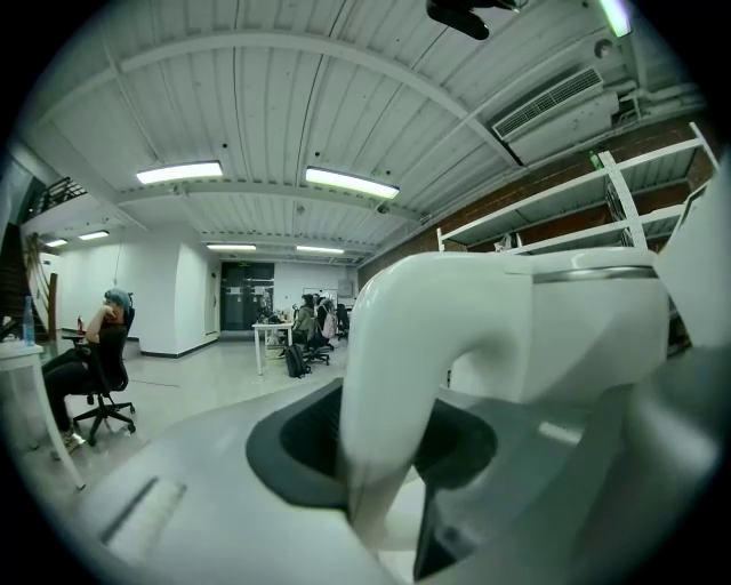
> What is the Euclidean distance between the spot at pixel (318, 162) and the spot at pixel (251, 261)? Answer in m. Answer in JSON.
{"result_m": 3.55}
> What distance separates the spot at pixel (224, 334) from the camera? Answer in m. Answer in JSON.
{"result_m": 4.01}
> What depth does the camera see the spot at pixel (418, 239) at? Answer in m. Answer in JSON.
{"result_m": 3.42}
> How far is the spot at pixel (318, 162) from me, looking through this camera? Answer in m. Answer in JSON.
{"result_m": 1.89}
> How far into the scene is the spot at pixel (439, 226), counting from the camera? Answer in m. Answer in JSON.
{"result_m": 2.89}
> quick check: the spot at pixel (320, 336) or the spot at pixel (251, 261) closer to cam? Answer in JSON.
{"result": "spot at pixel (320, 336)"}
